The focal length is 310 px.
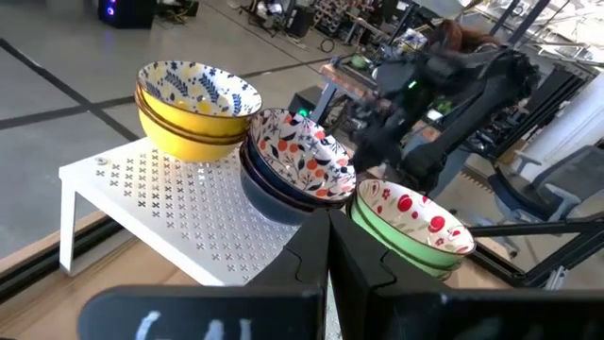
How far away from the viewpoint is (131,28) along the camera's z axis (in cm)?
317.7

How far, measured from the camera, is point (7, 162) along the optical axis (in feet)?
4.683

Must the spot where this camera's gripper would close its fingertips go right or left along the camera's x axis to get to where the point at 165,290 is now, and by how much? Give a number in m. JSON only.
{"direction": "left", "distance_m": 0.026}

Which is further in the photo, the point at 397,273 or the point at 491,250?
the point at 491,250

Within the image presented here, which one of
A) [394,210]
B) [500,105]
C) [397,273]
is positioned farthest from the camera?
[500,105]

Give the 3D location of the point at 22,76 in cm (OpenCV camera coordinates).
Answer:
(-181.2, -62.1, 194.4)

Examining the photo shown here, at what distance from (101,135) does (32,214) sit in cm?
69.3

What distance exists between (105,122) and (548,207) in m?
3.461

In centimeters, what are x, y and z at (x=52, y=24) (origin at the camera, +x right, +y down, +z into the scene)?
(-217.2, -128.0, 260.7)

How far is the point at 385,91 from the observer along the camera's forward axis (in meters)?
0.498

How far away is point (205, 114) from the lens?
272 millimetres

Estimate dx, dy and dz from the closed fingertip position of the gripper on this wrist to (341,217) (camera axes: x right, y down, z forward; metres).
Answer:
(0.002, -0.005, -0.011)

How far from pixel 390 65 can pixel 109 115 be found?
2.102 meters

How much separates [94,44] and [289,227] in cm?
317.7

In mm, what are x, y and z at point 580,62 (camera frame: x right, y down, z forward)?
(3275, -1302, 3587)

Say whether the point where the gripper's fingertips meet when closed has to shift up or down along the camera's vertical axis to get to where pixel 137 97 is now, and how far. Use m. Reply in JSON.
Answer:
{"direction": "up", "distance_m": 0.091}

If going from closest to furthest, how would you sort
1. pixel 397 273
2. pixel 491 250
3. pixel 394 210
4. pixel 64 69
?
pixel 397 273
pixel 394 210
pixel 491 250
pixel 64 69

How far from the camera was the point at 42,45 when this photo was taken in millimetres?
2304

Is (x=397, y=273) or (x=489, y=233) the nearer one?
(x=397, y=273)

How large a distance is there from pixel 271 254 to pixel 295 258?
8.99 inches

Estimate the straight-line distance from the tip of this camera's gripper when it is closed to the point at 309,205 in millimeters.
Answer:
164

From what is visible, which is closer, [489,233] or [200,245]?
[200,245]

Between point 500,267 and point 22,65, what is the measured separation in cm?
286.2

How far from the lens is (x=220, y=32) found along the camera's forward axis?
444.5 centimetres

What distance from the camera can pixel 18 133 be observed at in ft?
5.208

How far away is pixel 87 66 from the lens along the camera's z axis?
2344 millimetres

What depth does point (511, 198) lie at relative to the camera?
2.684 m
